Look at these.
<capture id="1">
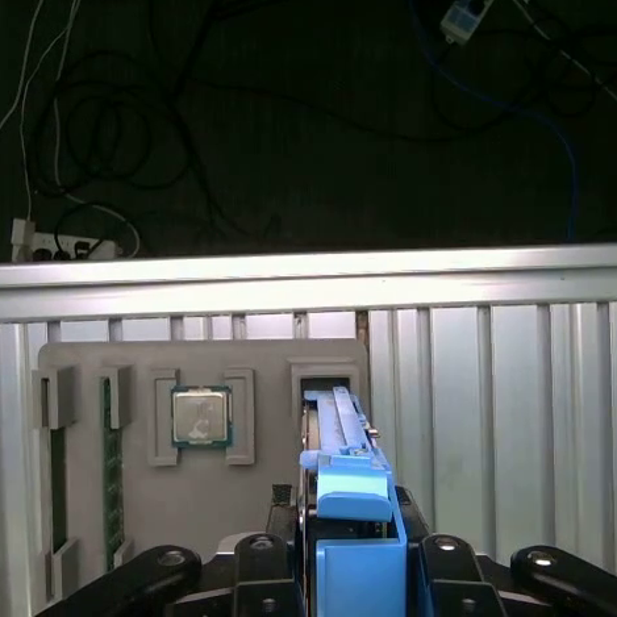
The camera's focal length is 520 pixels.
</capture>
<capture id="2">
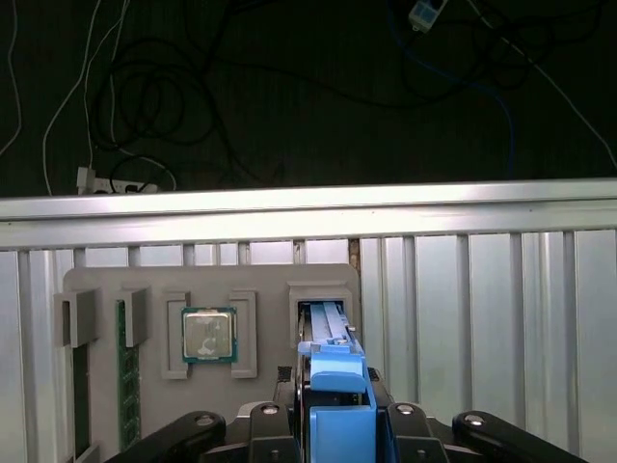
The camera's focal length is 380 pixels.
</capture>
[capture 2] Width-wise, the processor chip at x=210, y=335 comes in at 3.6 cm.
